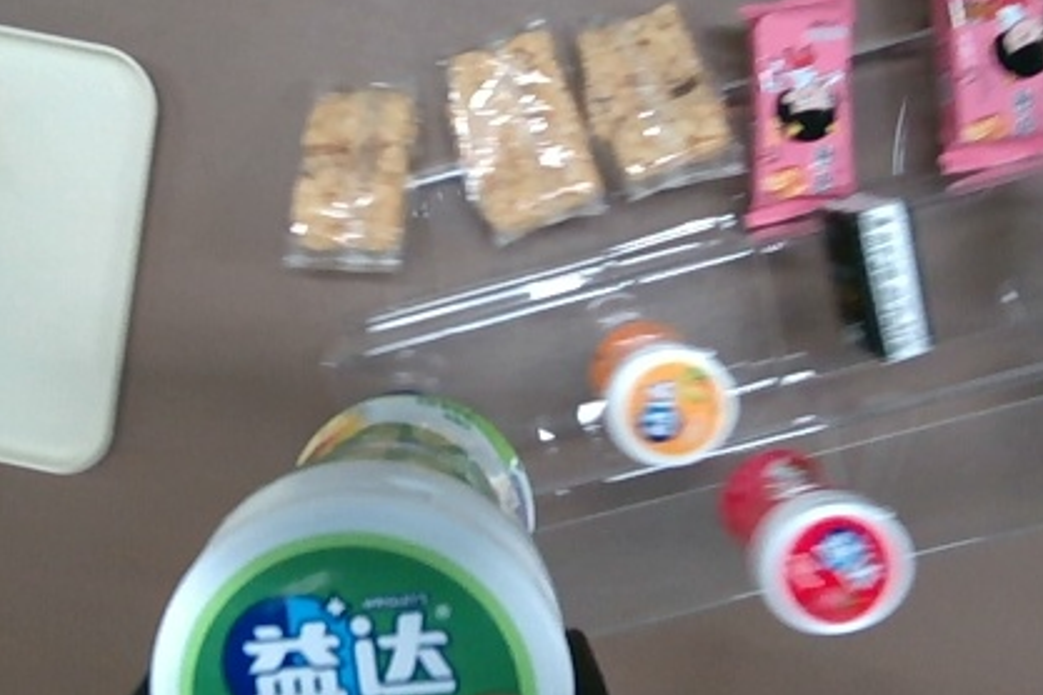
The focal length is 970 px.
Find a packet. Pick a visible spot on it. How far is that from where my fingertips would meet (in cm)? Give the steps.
Where the fingertips would meet: pixel (385, 667), depth ≈ 15.5 cm
Packet: pixel (804, 171), depth ≈ 51.1 cm
Ahead = object depth - fingertip depth = 51.1 - 15.5 = 35.6 cm
Right of the fingertips ≈ 20.0 cm
Down from the fingertips ≈ -14.1 cm
Total distance = √(ahead² + right² + down²) = √(35.6² + 20.0² + (-14.1)²) = 43.2 cm
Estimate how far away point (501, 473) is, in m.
0.202
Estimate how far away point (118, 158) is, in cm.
58.3
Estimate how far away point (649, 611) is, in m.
0.622
